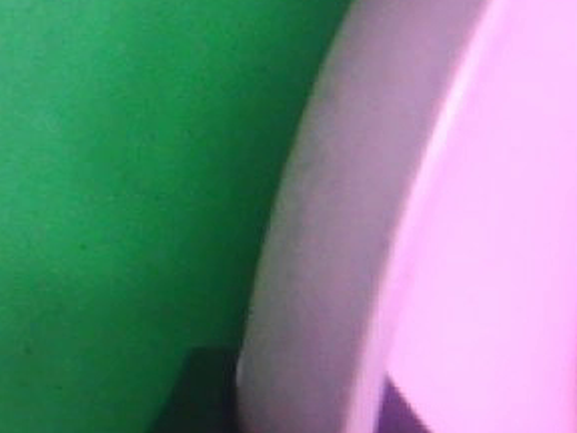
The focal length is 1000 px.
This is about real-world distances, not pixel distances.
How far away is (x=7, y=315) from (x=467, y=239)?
10.4 cm

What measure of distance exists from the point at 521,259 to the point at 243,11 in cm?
10.3

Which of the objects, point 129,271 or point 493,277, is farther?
point 129,271

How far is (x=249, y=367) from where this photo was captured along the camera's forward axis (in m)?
0.099

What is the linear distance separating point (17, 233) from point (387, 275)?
135 millimetres

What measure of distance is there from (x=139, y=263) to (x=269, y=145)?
0.044m

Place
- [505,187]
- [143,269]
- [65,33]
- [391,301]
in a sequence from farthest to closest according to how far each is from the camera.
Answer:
1. [143,269]
2. [65,33]
3. [505,187]
4. [391,301]

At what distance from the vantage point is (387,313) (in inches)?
3.33

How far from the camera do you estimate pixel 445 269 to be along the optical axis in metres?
0.144

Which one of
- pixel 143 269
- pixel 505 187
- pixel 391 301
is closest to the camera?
pixel 391 301

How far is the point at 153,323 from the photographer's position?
232mm

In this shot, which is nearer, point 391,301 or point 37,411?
point 391,301

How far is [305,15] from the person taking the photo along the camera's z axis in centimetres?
24.3

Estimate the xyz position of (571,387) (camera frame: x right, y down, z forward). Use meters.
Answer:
(0.046, 0.028, 0.168)

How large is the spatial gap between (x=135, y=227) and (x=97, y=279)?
0.014 metres

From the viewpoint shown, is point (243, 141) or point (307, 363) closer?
point (307, 363)

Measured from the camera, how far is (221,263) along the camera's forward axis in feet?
0.793

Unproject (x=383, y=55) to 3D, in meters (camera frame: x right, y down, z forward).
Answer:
(0.009, -0.015, 0.092)

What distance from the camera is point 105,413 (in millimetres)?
228

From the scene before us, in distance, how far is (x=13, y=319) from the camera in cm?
20.7

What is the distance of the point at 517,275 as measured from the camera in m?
0.155

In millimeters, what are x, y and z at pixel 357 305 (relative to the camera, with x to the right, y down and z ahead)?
(6, 8, 86)
